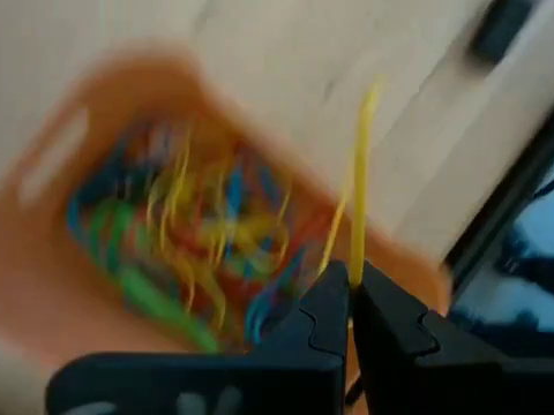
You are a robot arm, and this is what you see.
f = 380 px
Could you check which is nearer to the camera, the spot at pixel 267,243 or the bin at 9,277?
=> The bin at 9,277, by the look of it.
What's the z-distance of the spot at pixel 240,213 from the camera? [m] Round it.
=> Somewhere near 0.22 m.
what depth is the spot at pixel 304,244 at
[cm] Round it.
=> 24 cm, roughly.
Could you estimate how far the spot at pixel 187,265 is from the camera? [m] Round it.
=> Roughly 0.22 m.
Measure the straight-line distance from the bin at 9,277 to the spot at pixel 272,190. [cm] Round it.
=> roughly 14 cm
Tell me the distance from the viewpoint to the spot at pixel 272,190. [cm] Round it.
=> Depth: 23 cm.
